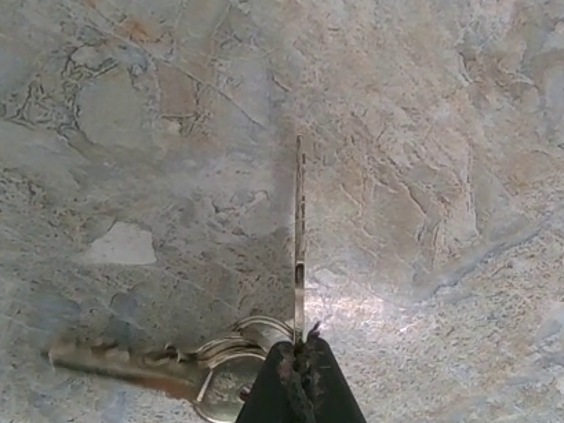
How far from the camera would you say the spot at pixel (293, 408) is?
7.1 centimetres

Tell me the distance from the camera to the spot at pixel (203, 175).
9.6 centimetres

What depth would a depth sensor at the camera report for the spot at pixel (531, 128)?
10.9 centimetres

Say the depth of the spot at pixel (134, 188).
9.4 centimetres

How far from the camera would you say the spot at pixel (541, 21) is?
10.2 centimetres

